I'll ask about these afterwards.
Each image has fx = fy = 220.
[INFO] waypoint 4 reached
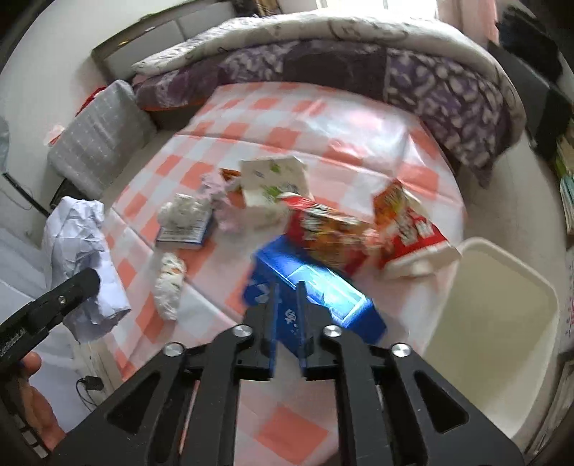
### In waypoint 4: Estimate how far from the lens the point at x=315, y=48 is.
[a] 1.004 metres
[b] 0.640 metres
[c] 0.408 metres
c

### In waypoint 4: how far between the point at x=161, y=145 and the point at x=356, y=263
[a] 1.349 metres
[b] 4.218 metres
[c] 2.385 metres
a

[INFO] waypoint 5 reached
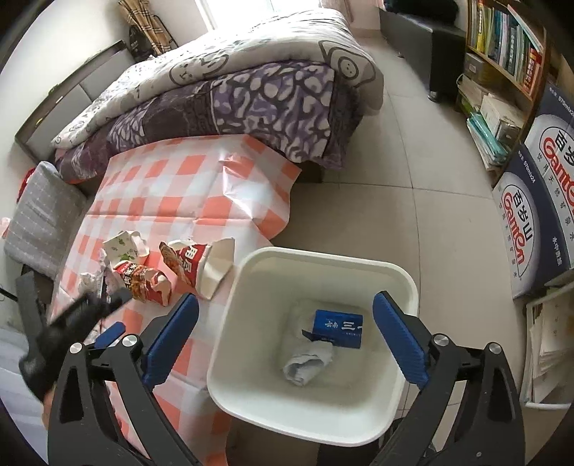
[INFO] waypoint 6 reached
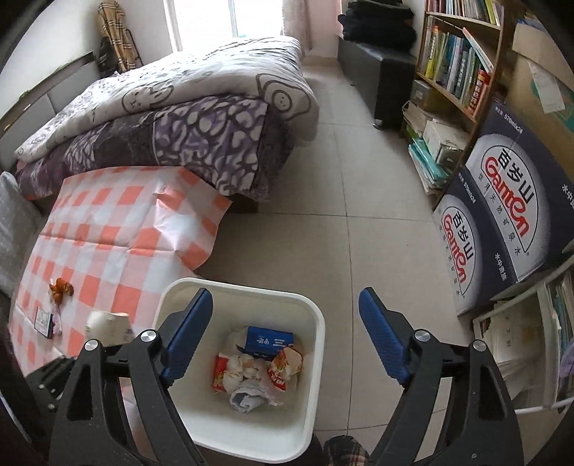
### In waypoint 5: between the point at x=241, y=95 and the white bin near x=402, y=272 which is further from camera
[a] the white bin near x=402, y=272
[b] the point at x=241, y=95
b

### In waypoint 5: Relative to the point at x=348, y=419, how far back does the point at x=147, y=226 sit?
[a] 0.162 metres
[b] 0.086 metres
a

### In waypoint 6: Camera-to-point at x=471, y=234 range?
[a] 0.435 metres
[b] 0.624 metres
a

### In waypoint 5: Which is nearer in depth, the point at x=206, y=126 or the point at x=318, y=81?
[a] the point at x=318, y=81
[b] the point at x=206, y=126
a

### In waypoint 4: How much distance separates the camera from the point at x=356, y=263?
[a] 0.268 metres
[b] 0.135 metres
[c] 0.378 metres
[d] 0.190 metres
d

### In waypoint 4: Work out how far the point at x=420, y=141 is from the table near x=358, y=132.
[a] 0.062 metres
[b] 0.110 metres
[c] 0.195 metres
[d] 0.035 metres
b

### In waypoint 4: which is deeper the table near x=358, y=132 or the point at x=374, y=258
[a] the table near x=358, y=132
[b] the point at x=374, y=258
a

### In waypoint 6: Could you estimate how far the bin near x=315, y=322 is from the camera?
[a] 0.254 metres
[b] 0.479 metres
a

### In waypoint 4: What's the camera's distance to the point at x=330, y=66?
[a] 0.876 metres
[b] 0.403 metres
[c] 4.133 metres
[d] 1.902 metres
b

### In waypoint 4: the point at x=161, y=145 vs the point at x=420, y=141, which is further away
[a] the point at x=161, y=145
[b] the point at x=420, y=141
a

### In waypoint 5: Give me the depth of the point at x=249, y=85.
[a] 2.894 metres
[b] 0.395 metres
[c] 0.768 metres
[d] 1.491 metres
b

